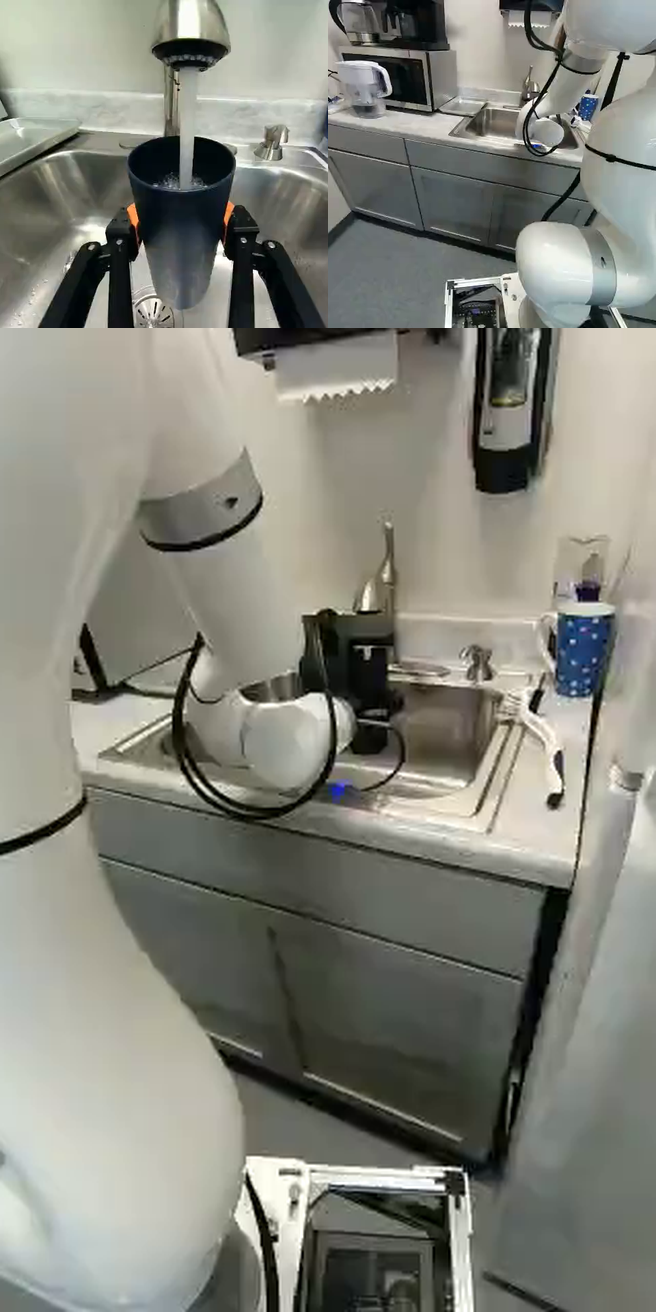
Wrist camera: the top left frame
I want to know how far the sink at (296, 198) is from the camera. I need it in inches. approximately 10.0 inches
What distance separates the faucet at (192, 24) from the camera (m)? approximately 0.089 meters
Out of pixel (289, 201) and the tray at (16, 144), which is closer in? pixel (289, 201)
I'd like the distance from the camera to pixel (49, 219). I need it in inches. approximately 14.6 inches
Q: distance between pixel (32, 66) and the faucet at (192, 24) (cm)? approximately 55.0 centimeters
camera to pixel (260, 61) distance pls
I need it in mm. approximately 333 millimeters
